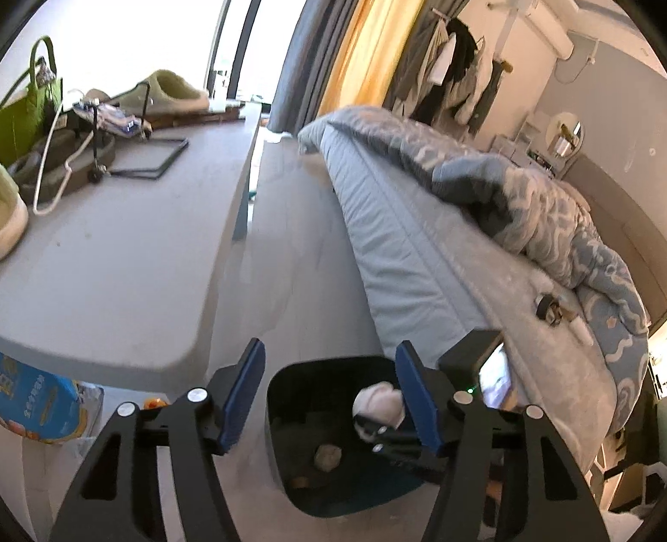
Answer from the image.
Query: I'd like to know the distance between point (251,389) and point (197,233). (Unit: centimeters)
Result: 17.2 cm.
Query: I'd like to know the distance between point (335,359) and point (336,170). (Unit: centimeters)
Result: 72.4 cm.
Query: I'd like to know the distance between point (176,345) and point (364,77). (Unit: centimeters)
Result: 191.1 cm.
Query: camera to point (197,233) distance pls
(Unit: centimeters)
Result: 21.5 cm.
Query: camera-to-point (335,359) minus camera-to-point (251,389)? (Unit: centimeters)
Result: 26.6 cm.
Query: What is the depth value of point (173,104)? (Unit: centimeters)
Result: 33.9 cm.
Query: Quick one: depth of point (364,77)? (Unit: centimeters)
Result: 144.2 cm.
Query: what is distance of point (336,170) to the camera
(Unit: centimeters)
Result: 89.8 cm.
